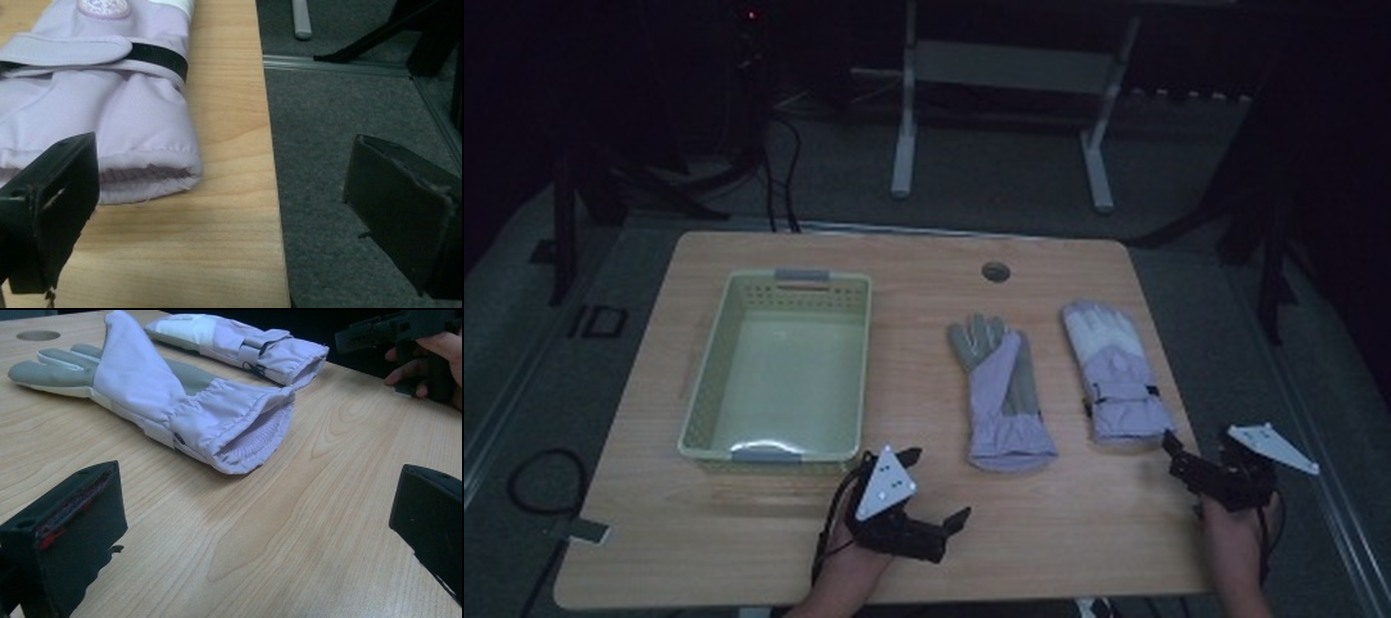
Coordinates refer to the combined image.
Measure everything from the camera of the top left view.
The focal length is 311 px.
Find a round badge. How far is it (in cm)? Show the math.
Position in the image: (103, 2)
Edges: (79, 3), (127, 3)
Span in pixels = 127 − 79 = 48 px
True span ≈ 2.8 cm
Depth = focal length × true span ÷ span in pixels = 311 × 2.8 ÷ 48 = 18.1 cm
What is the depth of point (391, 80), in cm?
119.6
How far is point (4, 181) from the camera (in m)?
0.13
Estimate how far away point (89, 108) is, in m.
0.14
